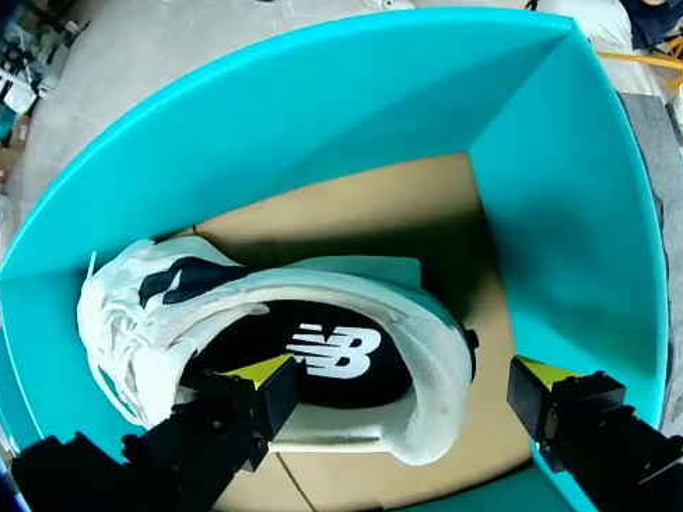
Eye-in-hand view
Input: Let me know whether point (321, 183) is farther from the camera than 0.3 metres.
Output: No.
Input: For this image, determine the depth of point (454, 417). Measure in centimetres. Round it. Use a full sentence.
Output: In this image, the depth of point (454, 417) is roughly 8 centimetres.
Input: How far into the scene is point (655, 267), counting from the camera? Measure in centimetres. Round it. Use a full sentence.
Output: Looking through the camera, point (655, 267) is about 5 centimetres away.
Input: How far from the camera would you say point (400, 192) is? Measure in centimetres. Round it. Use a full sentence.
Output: In camera coordinates, point (400, 192) has a depth of 19 centimetres.
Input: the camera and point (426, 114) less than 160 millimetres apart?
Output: Yes.
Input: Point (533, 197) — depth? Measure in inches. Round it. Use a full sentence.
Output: The range from the camera to point (533, 197) is 5 inches.
